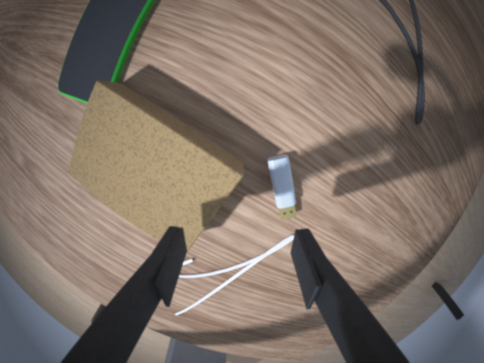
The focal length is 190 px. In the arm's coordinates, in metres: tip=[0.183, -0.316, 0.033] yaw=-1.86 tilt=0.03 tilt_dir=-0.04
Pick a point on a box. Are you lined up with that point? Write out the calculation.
Box: pixel (150, 163)
Spot straight below the gripper: (240, 203)
Error right in the picture ≈ -0.052 m
Error up in the picture ≈ 0.039 m
Picture right, in the arm's axes = (cos(yaw), sin(yaw)) = (cos(-1.86), sin(-1.86)) = (-0.285, -0.958)
Picture up, in the arm's axes = (-sin(yaw), cos(yaw)) = (0.958, -0.285)
Move = error right × picture right + error up × picture up = -0.052 × (-0.285, -0.958) + 0.039 × (0.958, -0.285) = (0.052, 0.039) m
Goal = tip + move = (0.183, -0.316) + (0.052, 0.039) = (0.235, -0.277) m
Length of the move = √(0.052² + 0.039²) = 0.065 m
Lined up (within 0.02 m)? 0.065 ≥ 0.02, so no
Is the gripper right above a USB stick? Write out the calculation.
USB stick: pixel (283, 185)
Spot straight below the gripper: (240, 203)
Error right in the picture ≈ 0.030 m
Error up in the picture ≈ 0.018 m
Picture right, in the arm's axes = (cos(yaw), sin(yaw)) = (cos(-1.86), sin(-1.86)) = (-0.285, -0.958)
Picture up, in the arm's axes = (-sin(yaw), cos(yaw)) = (0.958, -0.285)
Move = error right × picture right + error up × picture up = 0.030 × (-0.285, -0.958) + 0.018 × (0.958, -0.285) = (0.009, -0.034) m
Goal = tip + move = (0.183, -0.316) + (0.009, -0.034) = (0.192, -0.350) m
Length of the move = √(0.009² + (-0.034)²) = 0.035 m
Lined up (within 0.02 m)? 0.035 ≥ 0.02, so no
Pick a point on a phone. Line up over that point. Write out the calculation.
Phone: pixel (101, 44)
Spot straight below the gripper: (240, 203)
Error right in the picture ≈ -0.107 m
Error up in the picture ≈ 0.130 m
Picture right, in the arm's axes = (cos(yaw), sin(yaw)) = (cos(-1.86), sin(-1.86)) = (-0.285, -0.958)
Picture up, in the arm's axes = (-sin(yaw), cos(yaw)) = (0.958, -0.285)
Move = error right × picture right + error up × picture up = -0.107 × (-0.285, -0.958) + 0.130 × (0.958, -0.285) = (0.155, 0.065) m
Goal = tip + move = (0.183, -0.316) + (0.155, 0.065) = (0.338, -0.251) m
Length of the move = √(0.155² + 0.065²) = 0.168 m
Already lined up (within 0.02 m)? 0.168 ≥ 0.02, so no
